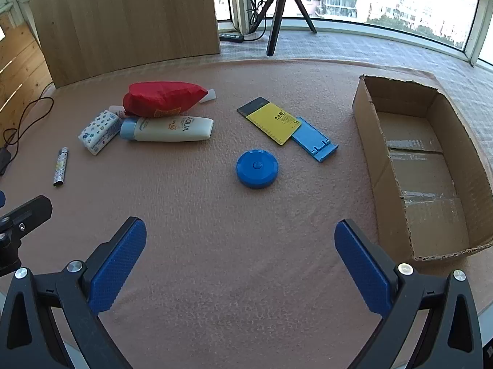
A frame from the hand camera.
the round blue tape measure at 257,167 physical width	4.9 centimetres.
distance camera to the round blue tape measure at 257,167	26.3 centimetres.
